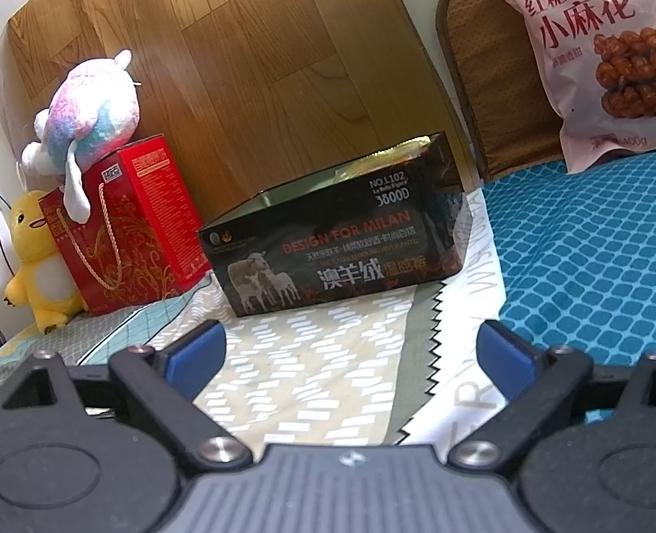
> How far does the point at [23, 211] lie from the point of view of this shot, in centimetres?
53
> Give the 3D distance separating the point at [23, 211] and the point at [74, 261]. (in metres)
0.12
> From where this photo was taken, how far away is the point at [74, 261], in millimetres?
535
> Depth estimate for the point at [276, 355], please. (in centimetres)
27
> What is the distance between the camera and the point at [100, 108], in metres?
0.42
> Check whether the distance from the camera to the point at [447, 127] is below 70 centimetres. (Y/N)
Y
